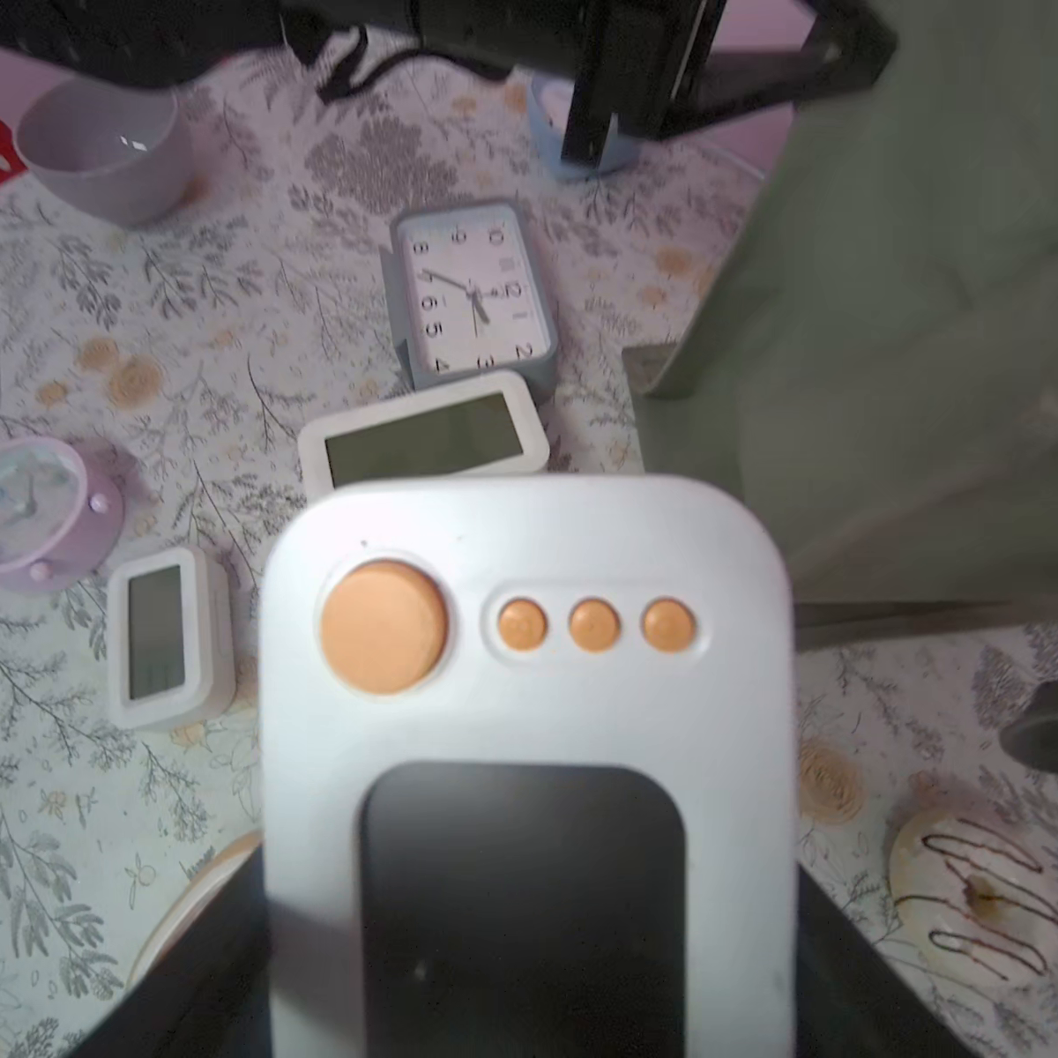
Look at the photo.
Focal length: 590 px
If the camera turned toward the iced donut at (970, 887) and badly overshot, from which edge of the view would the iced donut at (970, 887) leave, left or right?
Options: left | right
left
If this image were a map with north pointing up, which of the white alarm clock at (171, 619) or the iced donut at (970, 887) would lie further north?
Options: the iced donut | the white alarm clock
the white alarm clock
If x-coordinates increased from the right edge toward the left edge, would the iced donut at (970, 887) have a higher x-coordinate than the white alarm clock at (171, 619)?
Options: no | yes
no
